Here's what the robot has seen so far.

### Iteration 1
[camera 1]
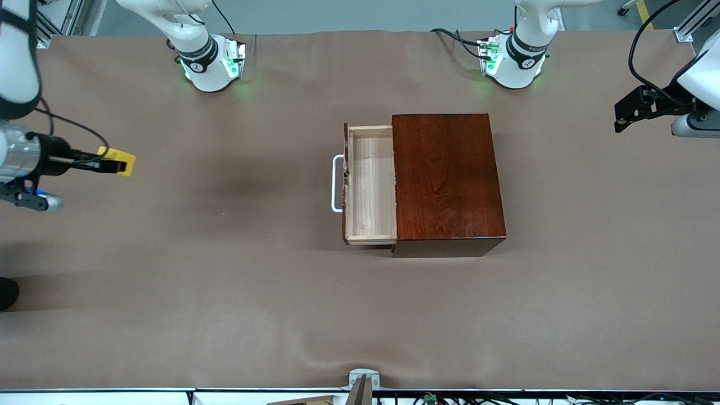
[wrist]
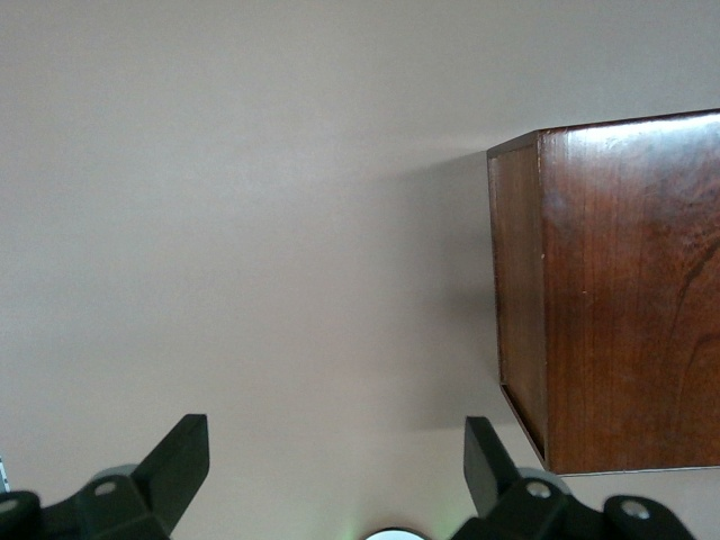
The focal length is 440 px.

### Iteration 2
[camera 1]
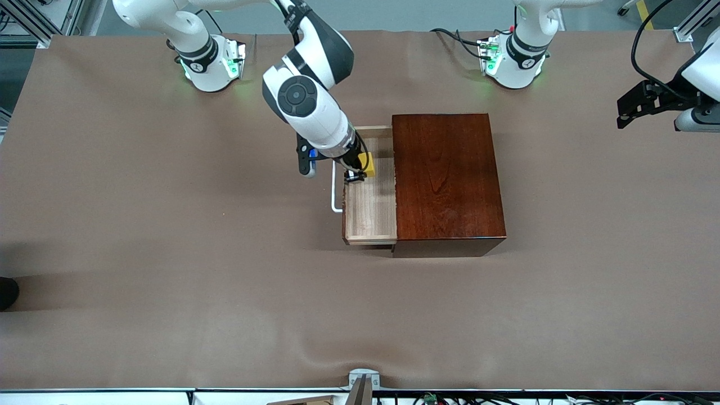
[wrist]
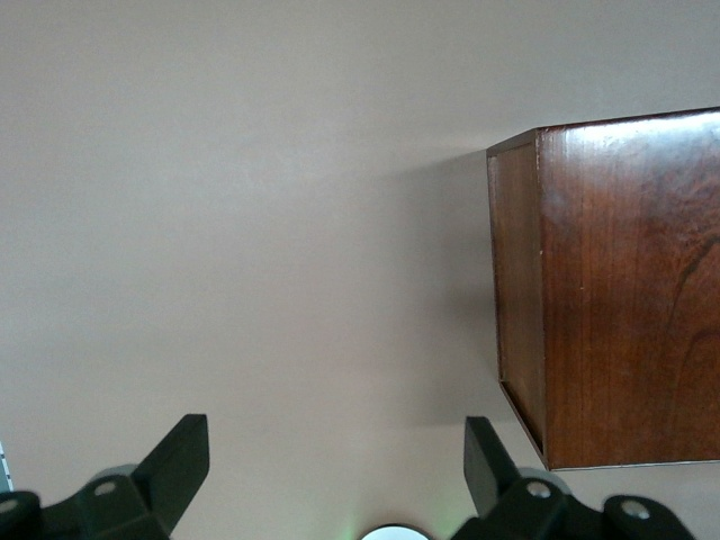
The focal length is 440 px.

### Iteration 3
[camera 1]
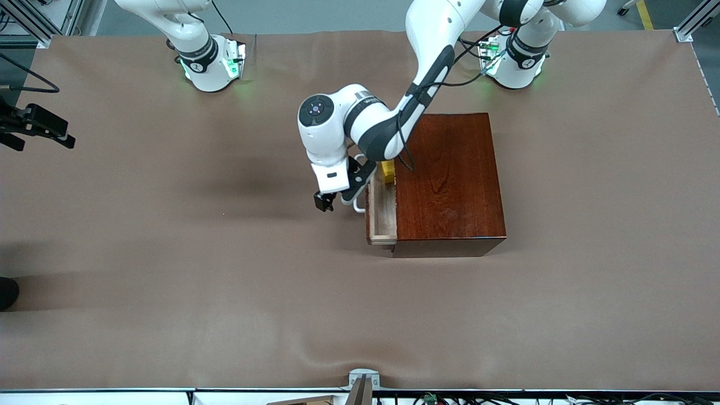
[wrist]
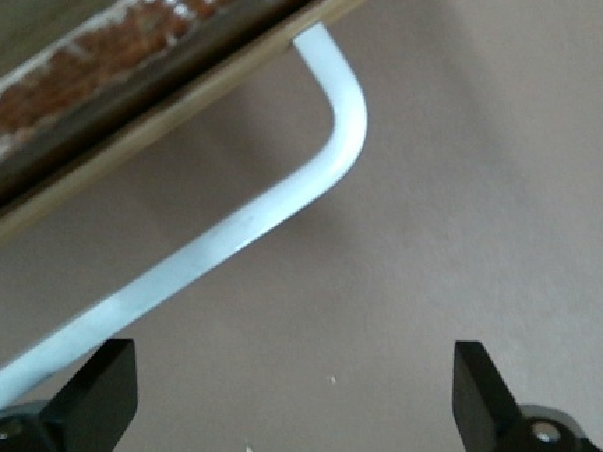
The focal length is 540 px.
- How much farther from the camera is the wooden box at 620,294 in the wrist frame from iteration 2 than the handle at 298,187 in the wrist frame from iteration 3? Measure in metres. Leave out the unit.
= 0.284
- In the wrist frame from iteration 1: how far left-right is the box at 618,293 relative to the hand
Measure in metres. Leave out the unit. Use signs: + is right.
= 0.247
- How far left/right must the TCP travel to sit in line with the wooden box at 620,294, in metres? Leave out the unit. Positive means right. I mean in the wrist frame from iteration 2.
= 0.254
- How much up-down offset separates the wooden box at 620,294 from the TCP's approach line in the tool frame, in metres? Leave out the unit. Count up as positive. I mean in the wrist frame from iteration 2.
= 0.022
